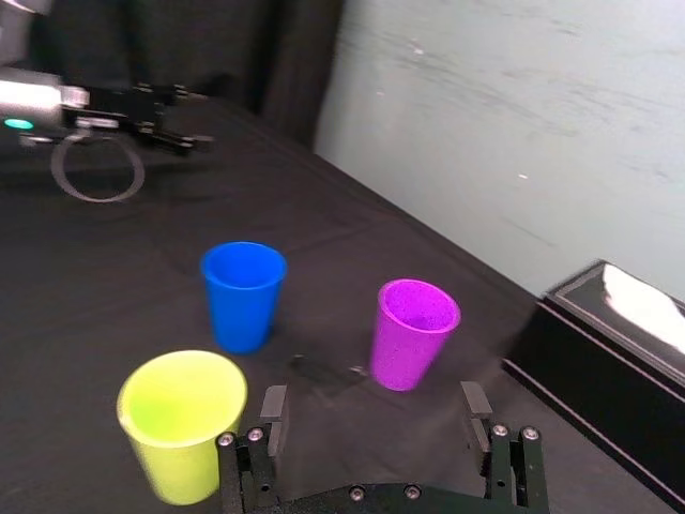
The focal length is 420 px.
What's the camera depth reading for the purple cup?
12.4 inches

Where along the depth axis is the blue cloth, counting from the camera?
not visible

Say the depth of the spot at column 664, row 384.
12.0 inches

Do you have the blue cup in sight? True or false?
true

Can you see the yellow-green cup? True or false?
true

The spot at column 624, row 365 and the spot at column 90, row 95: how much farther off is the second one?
4.9 inches

